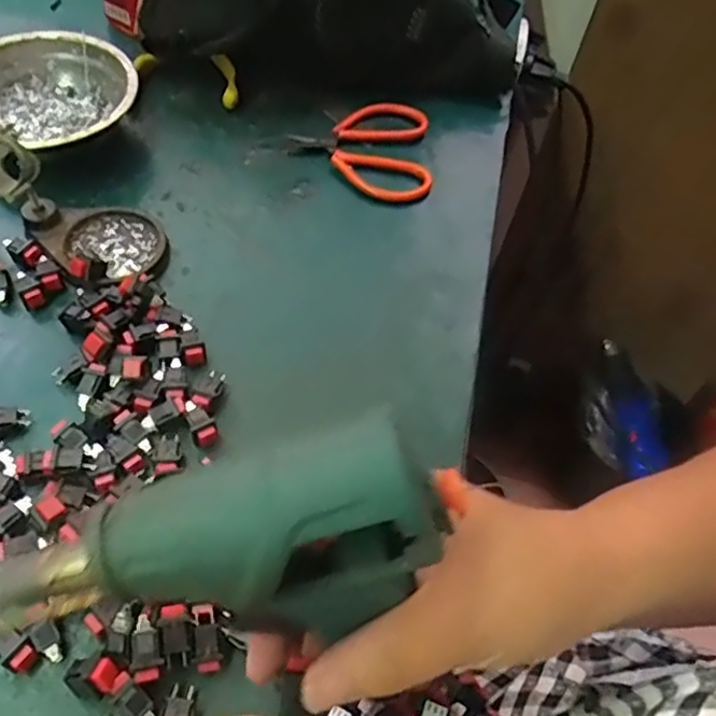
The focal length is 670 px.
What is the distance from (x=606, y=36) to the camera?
2.275 ft

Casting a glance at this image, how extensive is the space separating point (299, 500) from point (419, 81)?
43.5cm

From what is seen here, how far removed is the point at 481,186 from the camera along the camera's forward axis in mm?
491

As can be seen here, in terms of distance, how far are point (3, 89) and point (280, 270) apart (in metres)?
0.25

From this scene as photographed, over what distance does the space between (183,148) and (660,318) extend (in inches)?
30.53

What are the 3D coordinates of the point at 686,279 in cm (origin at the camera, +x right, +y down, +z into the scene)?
(45.3, -10.9, 94.7)

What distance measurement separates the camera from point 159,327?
37.9cm

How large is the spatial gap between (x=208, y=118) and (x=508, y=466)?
0.78 m

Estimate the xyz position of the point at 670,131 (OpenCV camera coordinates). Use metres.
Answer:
(0.352, -0.256, 0.769)

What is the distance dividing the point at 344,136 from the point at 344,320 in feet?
0.49

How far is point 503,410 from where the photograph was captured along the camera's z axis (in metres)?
1.05

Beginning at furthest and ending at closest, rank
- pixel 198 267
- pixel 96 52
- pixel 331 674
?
pixel 96 52
pixel 198 267
pixel 331 674

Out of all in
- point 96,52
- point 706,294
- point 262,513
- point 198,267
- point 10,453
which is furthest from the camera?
point 706,294

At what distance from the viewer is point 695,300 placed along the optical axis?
3.171 feet

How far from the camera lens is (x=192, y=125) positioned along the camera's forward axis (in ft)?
1.63

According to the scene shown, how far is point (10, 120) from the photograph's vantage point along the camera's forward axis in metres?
0.46

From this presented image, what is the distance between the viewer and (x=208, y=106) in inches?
19.88

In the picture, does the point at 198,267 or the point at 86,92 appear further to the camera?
the point at 86,92

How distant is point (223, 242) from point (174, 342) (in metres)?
0.10

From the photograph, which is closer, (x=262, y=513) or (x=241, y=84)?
(x=262, y=513)

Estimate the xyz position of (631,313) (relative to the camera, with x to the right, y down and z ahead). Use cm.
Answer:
(40.2, -6.5, 100.5)

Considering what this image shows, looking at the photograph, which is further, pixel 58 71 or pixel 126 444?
pixel 58 71

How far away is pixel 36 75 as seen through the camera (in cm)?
48.0
